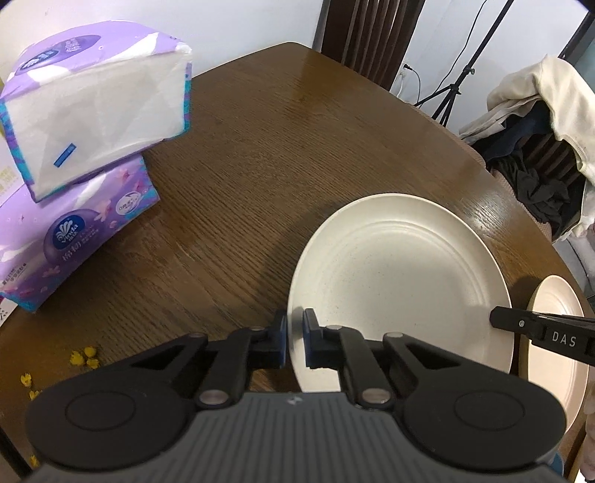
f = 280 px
straight-line distance the brown wooden table located at (x=260, y=149) to the spot at pixel (x=230, y=111) (mm) = 63
viewer distance to the cream-white plate located at (x=402, y=282) (mm) = 202
the brown wooden table located at (x=260, y=149) camera range (mm) = 239
the spot at pixel (x=508, y=355) or the spot at pixel (x=481, y=135) farther away = spot at pixel (x=481, y=135)
the spot at pixel (x=230, y=111) z-depth (mm) = 254
the spot at pixel (x=335, y=105) z-depth (mm) = 289
more distant: the spot at pixel (x=215, y=148) or the spot at pixel (x=436, y=163) = spot at pixel (x=436, y=163)
the spot at pixel (x=515, y=185) distance from lens (mm) = 725
